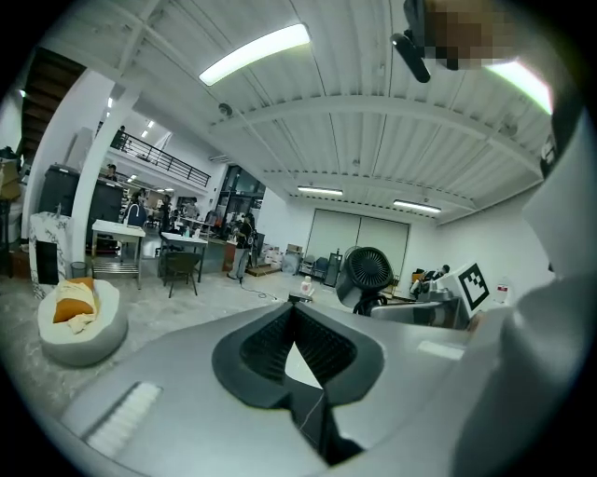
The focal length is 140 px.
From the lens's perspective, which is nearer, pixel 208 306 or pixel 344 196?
pixel 208 306

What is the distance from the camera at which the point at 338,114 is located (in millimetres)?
1509

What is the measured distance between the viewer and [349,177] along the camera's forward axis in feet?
9.893

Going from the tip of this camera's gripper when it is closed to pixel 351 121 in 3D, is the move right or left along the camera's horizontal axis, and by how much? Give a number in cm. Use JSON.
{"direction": "right", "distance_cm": 77.1}

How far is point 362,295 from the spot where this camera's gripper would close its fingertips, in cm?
11.5

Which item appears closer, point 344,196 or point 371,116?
point 371,116

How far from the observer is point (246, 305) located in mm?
2043

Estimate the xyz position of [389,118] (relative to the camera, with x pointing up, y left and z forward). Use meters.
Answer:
(1.505, -1.206, 1.290)

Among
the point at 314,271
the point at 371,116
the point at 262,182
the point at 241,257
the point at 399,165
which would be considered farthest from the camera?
the point at 314,271

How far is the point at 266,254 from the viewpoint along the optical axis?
4.765 m

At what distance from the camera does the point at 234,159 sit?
9.355ft

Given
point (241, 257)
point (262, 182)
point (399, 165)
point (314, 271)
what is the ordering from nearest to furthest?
point (399, 165), point (241, 257), point (262, 182), point (314, 271)

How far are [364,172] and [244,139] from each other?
259.9 centimetres

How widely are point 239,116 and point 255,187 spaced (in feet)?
12.614

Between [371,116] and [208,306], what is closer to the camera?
[371,116]

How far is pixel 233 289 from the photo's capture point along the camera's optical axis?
8.068ft

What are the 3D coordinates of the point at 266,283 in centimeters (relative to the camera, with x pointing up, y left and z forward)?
(-116.9, 70.6, 325.9)

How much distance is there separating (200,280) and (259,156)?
117.04 inches

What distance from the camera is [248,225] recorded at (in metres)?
3.043

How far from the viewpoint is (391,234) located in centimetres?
422.0

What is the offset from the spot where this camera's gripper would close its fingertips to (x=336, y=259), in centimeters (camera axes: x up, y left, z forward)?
(-69.9, -126.5, 415.7)

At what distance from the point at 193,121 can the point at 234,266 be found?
3.028m

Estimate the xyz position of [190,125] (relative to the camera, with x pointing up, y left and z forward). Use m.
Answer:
(1.914, 1.812, 1.710)

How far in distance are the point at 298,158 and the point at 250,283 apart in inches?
117.15

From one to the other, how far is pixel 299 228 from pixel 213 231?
4401mm

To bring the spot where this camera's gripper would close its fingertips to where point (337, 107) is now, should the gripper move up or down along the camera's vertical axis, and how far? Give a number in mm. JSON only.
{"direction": "up", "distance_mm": 1534}

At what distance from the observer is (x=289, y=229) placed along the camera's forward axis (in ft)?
17.031
